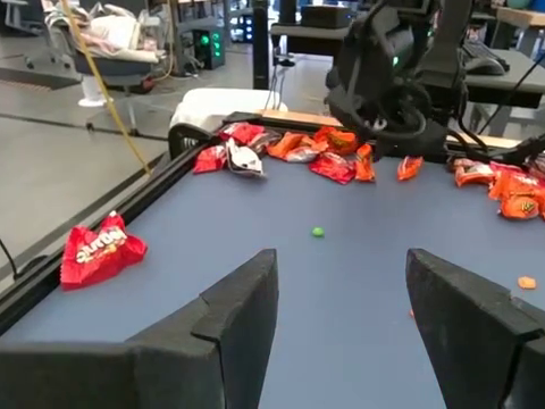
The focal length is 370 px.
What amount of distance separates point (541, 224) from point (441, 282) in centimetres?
48.6

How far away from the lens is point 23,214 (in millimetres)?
2068

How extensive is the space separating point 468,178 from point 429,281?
0.52 meters

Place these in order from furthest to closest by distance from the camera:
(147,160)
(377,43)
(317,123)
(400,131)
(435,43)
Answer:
(147,160) → (317,123) → (435,43) → (400,131) → (377,43)

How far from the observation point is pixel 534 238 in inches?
16.73

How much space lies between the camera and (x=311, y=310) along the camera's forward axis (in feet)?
1.10

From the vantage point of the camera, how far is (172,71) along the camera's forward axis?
4202 mm

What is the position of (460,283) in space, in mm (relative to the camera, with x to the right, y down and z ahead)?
(41, 17, 76)

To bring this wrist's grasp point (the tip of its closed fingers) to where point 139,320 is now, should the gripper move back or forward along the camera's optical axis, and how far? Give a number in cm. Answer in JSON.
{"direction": "forward", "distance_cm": 22.1}

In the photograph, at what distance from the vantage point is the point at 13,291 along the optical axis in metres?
0.34

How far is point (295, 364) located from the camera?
288 mm

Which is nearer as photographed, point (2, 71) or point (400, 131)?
point (400, 131)

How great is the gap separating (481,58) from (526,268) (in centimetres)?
78.4

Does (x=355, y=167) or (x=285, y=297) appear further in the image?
(x=355, y=167)

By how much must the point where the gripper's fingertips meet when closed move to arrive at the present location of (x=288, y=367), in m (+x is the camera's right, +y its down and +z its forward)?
(-0.008, 0.107, 0.178)

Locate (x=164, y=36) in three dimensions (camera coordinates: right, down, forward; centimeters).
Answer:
(-91.6, -143.1, 324.3)

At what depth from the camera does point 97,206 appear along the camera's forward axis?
213.5cm

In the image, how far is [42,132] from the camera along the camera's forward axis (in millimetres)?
3062

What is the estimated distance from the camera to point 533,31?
188.1 centimetres

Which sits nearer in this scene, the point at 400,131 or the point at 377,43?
the point at 377,43

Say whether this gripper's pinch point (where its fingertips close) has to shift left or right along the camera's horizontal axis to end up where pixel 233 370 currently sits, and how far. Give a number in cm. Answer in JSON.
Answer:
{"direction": "left", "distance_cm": 2.8}

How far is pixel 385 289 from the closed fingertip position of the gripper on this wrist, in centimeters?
27.3

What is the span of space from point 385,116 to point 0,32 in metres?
6.64

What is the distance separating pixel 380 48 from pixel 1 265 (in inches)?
75.50

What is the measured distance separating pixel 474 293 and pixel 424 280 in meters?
0.02

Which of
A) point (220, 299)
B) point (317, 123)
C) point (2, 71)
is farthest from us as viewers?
point (2, 71)

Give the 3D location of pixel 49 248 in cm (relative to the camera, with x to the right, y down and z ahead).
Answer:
(-103.3, 20.4, 181.2)
